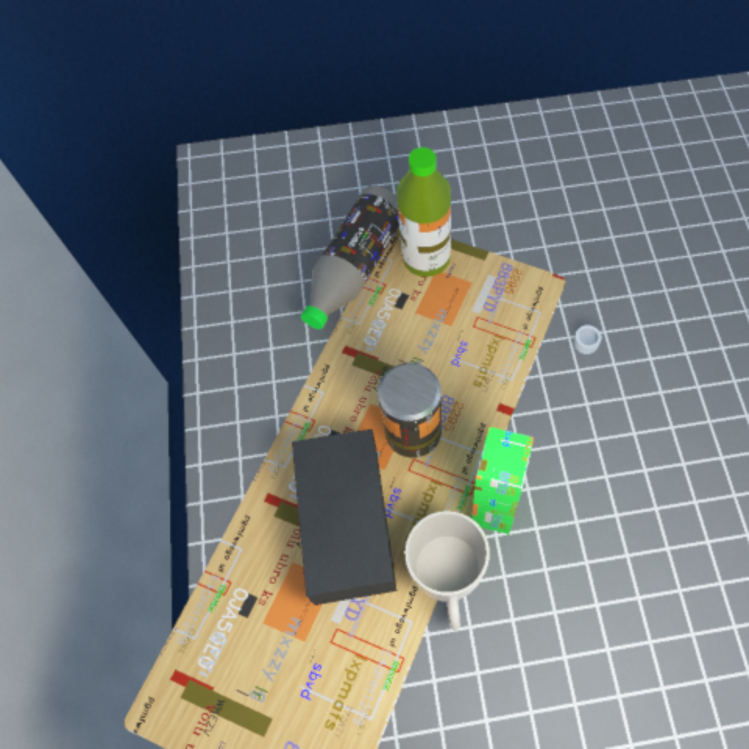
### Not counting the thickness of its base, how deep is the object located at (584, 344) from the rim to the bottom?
0.5 inches

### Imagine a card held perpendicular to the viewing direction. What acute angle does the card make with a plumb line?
64 degrees

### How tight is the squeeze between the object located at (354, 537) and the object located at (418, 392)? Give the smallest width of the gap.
0.5 inches

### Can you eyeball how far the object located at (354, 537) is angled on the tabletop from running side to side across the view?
82 degrees

